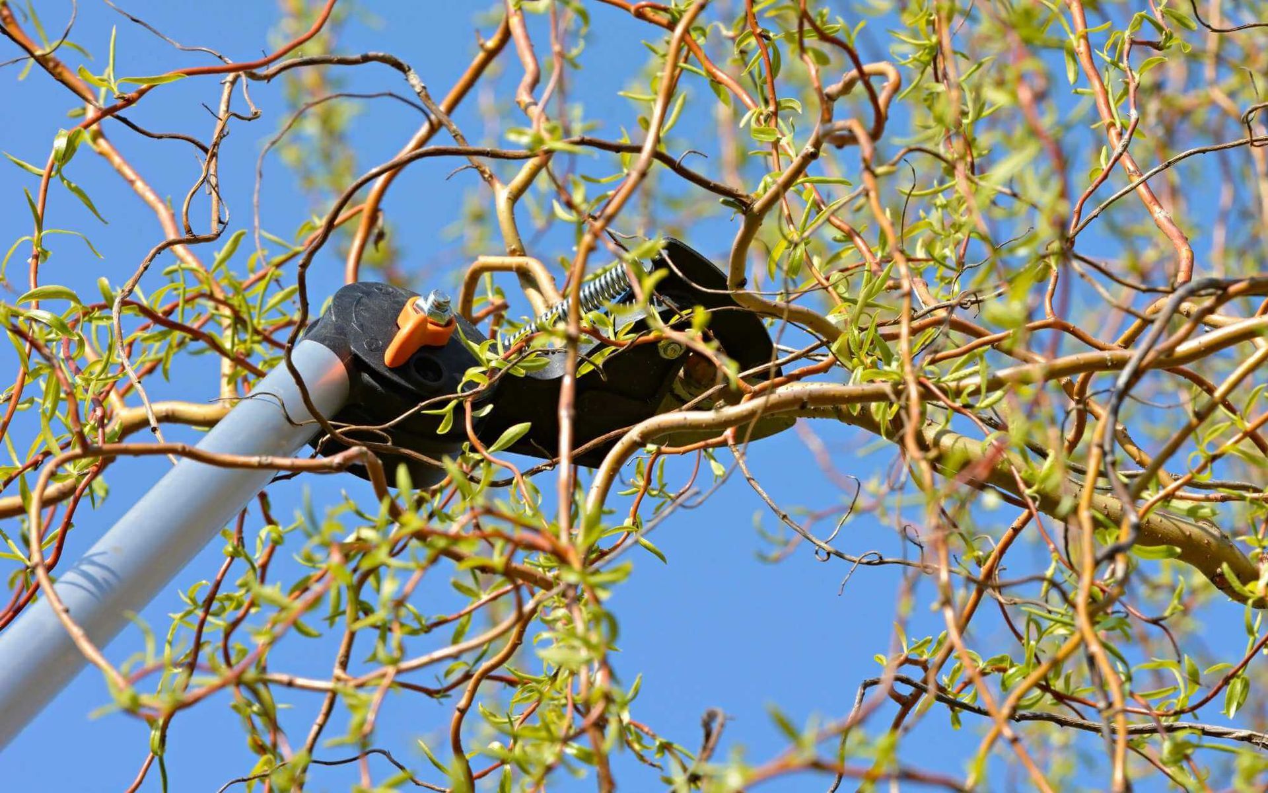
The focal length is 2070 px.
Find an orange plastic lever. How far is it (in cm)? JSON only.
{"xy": [415, 334], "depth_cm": 98.2}
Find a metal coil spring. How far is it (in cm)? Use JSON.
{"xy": [588, 302], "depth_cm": 101.4}
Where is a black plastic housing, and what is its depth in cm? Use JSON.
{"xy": [530, 391], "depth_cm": 101.9}
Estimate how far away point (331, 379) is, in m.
0.969
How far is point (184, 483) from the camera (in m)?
0.896
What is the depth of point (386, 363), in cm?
98.0
